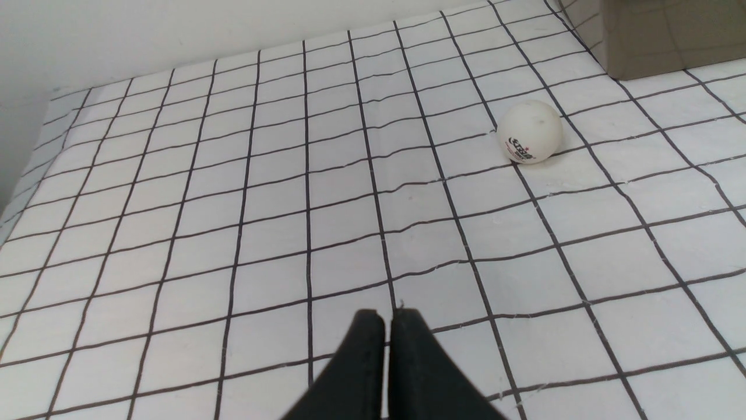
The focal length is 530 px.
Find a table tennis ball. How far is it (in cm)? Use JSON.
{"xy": [529, 129], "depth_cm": 31.9}
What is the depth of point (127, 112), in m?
0.500
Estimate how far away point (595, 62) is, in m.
0.409
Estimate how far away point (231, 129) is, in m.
0.442
